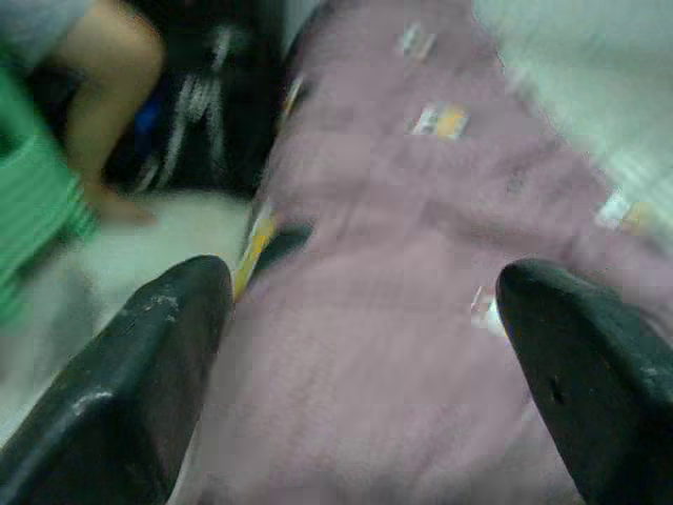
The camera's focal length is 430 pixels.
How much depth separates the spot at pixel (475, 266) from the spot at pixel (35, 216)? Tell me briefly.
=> Just about 16.7 inches.
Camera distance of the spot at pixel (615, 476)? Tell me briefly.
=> 2.5 inches, roughly.
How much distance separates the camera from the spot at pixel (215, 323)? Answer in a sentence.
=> The camera is 3.7 inches from the spot at pixel (215, 323).
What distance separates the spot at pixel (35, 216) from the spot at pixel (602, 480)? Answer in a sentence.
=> That's roughly 42.1 inches.
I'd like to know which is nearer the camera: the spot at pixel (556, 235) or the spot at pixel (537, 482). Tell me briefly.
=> Going with the spot at pixel (537, 482).
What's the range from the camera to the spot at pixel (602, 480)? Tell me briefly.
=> Roughly 2.6 inches.
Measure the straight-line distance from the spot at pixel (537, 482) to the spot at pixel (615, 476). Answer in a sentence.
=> They're about 10.7 inches apart.
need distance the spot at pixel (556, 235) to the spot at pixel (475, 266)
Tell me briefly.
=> Best guess: 5.7 inches.
